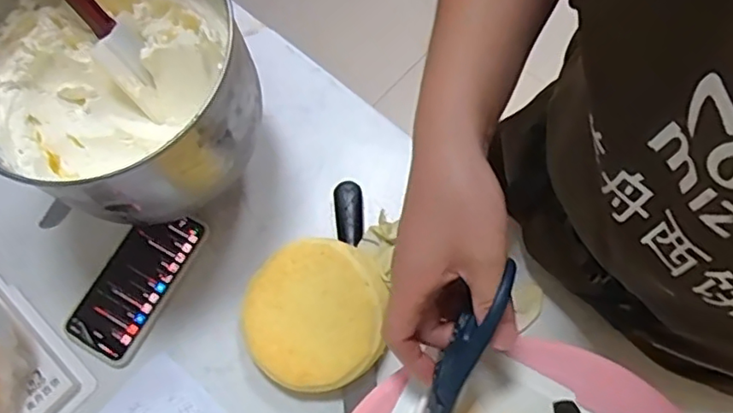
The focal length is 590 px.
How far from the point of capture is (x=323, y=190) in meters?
0.64

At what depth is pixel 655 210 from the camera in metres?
0.33

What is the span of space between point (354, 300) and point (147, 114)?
262 mm

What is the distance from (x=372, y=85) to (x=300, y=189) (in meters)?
1.05

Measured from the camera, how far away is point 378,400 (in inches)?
16.64

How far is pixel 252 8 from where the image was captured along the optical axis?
5.479ft

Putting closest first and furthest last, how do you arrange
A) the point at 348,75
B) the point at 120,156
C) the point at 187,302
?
the point at 120,156 → the point at 187,302 → the point at 348,75

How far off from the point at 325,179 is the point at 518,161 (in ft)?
0.68

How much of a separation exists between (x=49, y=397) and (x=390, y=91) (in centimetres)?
124.0

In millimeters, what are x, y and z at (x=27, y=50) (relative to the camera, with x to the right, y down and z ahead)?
(-292, -134, 513)

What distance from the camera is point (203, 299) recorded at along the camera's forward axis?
1.985ft

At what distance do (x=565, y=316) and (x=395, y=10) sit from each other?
1306 mm

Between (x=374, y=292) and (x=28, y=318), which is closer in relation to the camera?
(x=374, y=292)

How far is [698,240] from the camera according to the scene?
0.31 metres

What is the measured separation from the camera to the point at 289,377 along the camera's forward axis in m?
0.55

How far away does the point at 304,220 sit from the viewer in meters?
0.64

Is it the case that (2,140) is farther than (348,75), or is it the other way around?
(348,75)

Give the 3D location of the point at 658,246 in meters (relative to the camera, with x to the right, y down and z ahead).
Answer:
(0.166, 0.023, 0.337)

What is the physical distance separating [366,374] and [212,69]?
1.017 feet

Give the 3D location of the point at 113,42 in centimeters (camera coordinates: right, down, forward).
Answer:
(-22.6, -14.6, 53.1)

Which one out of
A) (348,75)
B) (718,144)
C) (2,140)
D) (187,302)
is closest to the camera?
(718,144)

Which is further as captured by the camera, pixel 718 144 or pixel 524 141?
pixel 524 141

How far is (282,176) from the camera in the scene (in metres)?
0.65
